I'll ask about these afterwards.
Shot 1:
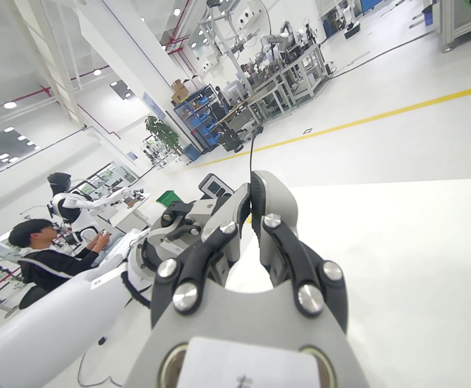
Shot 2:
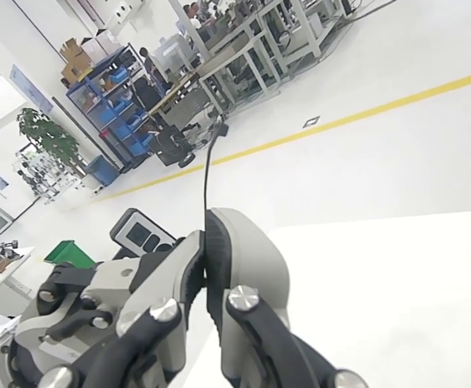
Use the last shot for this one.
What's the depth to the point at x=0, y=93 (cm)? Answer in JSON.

{"estimate_cm": 596}

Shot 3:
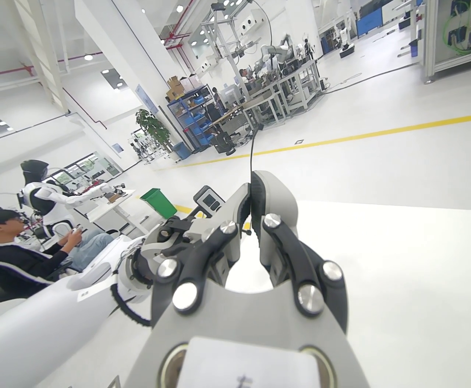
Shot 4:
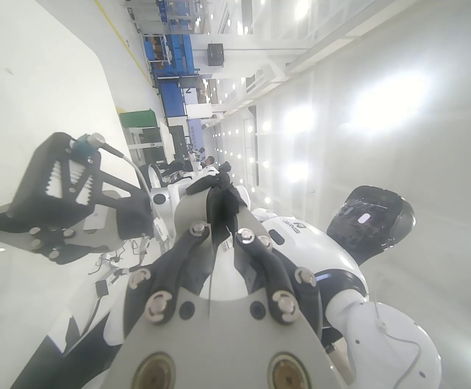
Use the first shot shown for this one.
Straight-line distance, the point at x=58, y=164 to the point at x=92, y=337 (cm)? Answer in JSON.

{"estimate_cm": 783}

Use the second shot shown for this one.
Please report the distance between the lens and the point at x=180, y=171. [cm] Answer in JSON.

{"estimate_cm": 354}

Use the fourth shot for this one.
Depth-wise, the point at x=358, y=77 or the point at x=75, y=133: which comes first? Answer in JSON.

{"estimate": "point at x=75, y=133"}

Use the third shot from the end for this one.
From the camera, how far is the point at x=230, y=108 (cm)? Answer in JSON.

{"estimate_cm": 428}

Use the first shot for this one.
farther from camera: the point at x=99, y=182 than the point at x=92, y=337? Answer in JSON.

{"estimate": true}

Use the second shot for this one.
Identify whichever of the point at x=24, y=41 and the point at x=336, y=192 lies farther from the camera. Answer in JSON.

{"estimate": "point at x=24, y=41"}

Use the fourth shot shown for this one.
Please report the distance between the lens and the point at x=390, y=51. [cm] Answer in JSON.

{"estimate_cm": 197}

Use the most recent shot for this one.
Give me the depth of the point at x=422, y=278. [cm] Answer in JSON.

{"estimate_cm": 237}

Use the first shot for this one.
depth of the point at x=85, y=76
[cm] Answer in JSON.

{"estimate_cm": 537}

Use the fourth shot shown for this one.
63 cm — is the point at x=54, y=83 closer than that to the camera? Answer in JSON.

{"estimate": true}

